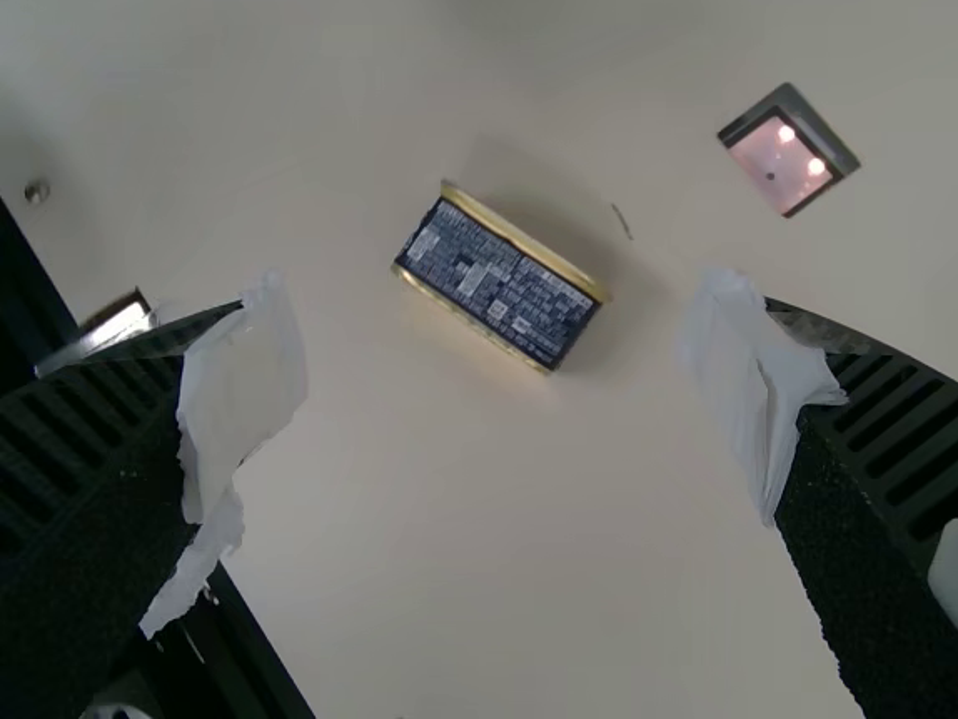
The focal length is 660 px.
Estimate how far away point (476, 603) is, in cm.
33.5
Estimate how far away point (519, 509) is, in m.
0.339
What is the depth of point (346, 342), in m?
0.357
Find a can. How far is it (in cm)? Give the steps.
Position in the image: (499, 282)
Opposite edges: (417, 225), (581, 334)
Size in pixels = √((581 - 417)² + (334 - 225)²) = 197 px
Real size ≈ 9.3 cm
Distance = focal length × real size / size in pixels = 660 × 9.3 / 197 = 31.2 cm
